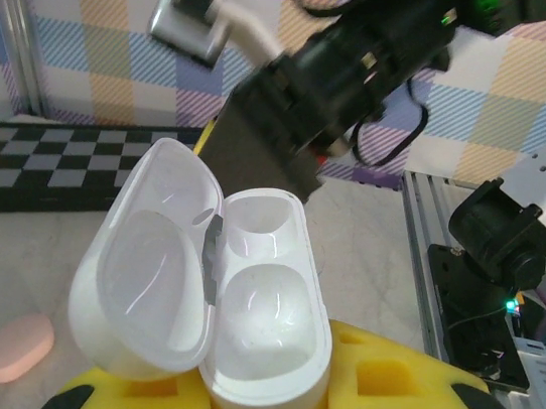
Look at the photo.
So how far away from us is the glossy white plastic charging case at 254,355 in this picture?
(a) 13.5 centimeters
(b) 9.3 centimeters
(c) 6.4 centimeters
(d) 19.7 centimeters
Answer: c
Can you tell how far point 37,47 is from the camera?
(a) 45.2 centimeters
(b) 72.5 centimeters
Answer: b
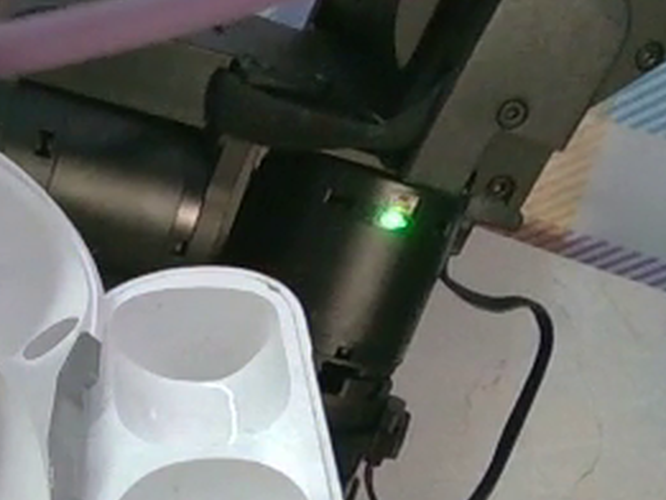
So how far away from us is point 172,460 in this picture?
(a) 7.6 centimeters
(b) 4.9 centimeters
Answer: a
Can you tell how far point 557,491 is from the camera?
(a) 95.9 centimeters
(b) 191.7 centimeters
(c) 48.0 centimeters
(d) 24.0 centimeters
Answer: c
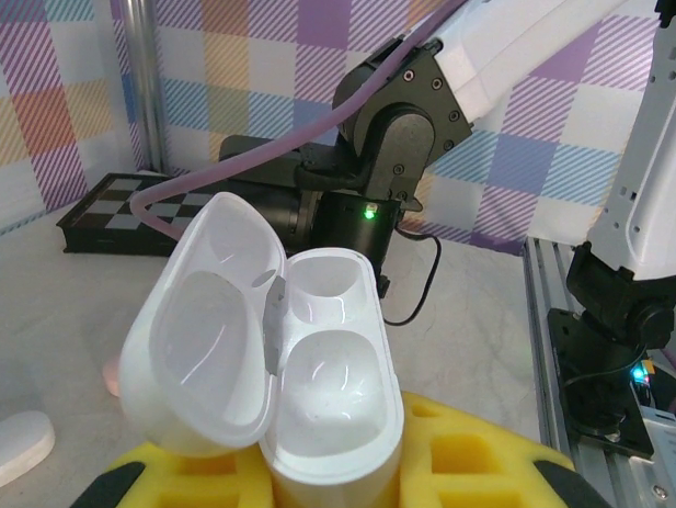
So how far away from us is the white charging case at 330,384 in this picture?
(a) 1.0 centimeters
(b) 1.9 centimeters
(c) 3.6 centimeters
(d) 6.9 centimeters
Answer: d
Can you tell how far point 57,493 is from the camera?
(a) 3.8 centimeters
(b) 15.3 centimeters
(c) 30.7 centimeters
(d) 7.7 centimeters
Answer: c
